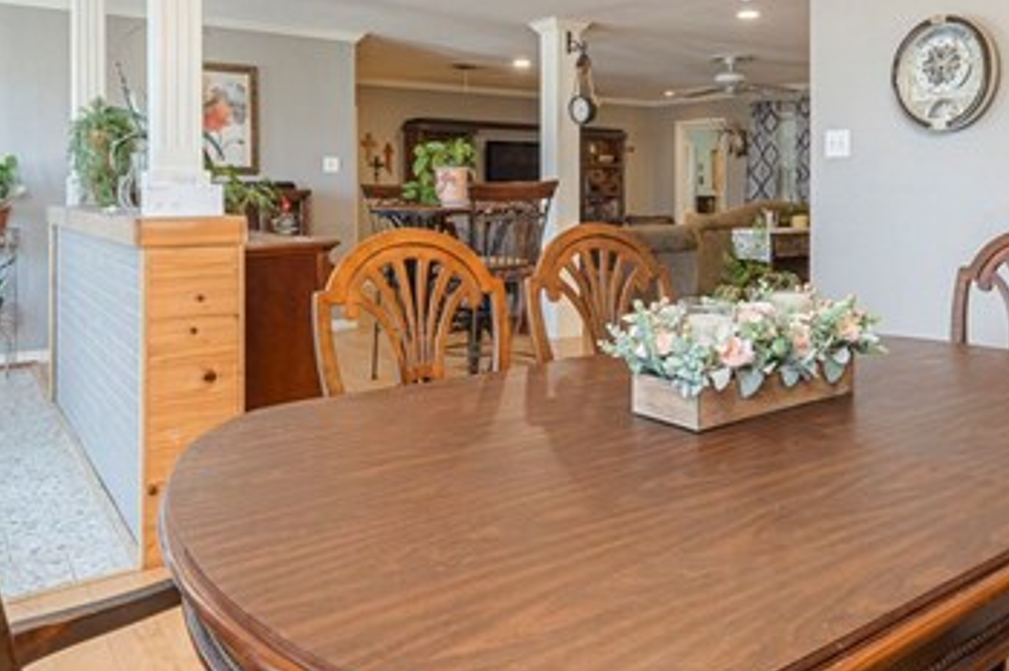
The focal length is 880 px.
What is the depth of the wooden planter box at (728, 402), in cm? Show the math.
Edge pixels: (629, 401), (853, 391)
Real size ≈ 34.5 cm
Size in the image = √((853 - 629)² + (401 - 391)²) = 224 px
Depth = focal length × real size / size in the image = 880 × 34.5 / 224 = 135.5 cm
